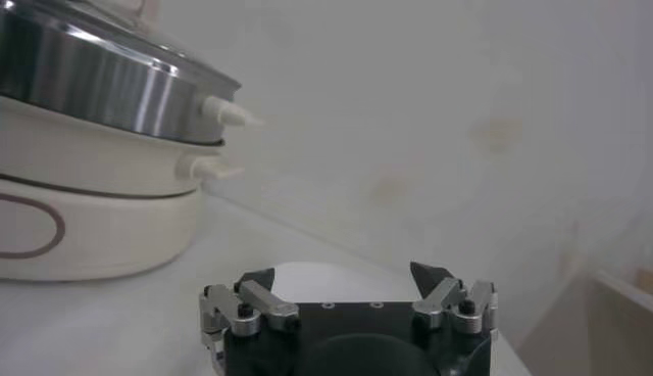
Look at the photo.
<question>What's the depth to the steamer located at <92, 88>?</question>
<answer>9.7in</answer>
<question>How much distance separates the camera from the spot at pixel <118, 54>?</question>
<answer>9.8in</answer>
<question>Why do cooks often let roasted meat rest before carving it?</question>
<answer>So it keeps its juices</answer>
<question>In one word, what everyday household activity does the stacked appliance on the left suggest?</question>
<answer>Cooking</answer>
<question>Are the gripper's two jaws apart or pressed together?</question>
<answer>Apart</answer>
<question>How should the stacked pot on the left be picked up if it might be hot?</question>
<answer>By its side handles, carefully</answer>
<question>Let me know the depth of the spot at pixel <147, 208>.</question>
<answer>12.4in</answer>
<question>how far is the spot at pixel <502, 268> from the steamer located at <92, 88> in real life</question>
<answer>27.7in</answer>
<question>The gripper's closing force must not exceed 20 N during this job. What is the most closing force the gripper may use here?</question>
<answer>The gripper may use at most 20 N of closing force.</answer>
